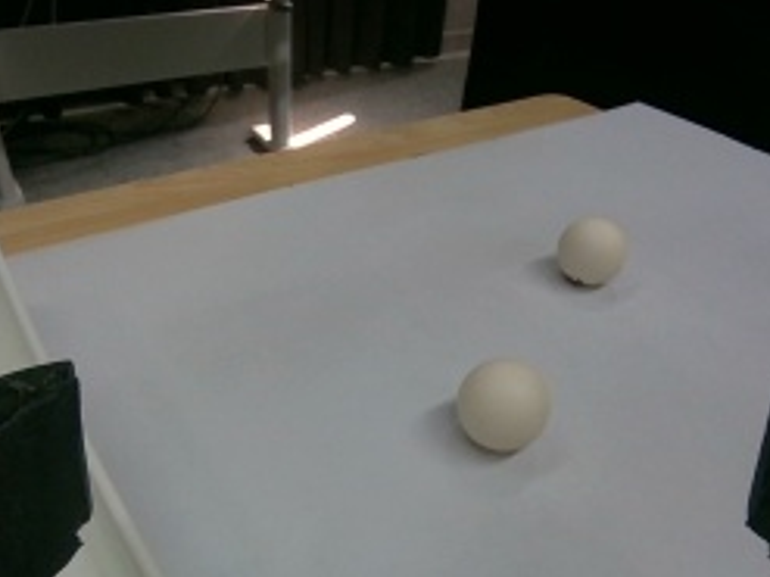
The small cream-white ball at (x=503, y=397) narrower than 6.4 cm?
A: Yes
B: No

A: Yes

Which horizontal direction should the small cream-white ball be moved so that it is in the centre of the image, not off to one side?
A: left
B: right

A: left

